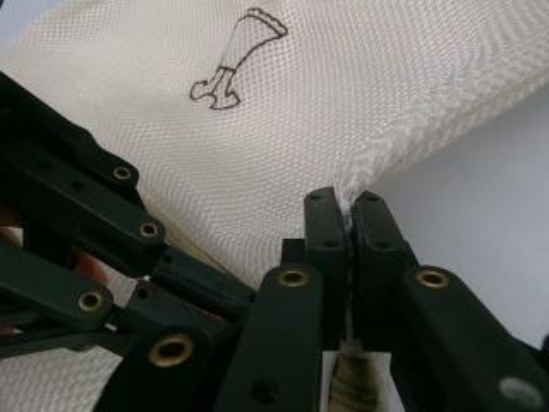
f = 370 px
(1) Seen from the camera, which is farther off, the spot at pixel 168,277 or the spot at pixel 289,163?
Solution: spot at pixel 289,163
(2) Measure how far the spot at pixel 84,60 and the spot at pixel 452,105 are from each other. (in centimetres) Digits only.
Solution: 27.1
(3) Tell me how far into the scene the spot at pixel 452,105 sits, measured from the camera. (in centimetres) Digits only.
Solution: 11.3
(4) What's the distance from my viewpoint to the spot at pixel 84,60? (in centimetres) Digits only.
Solution: 28.6
(5) Straight-line distance, the spot at pixel 493,239 to the spot at pixel 129,33? (in centimetres) Digits only.
Solution: 28.2
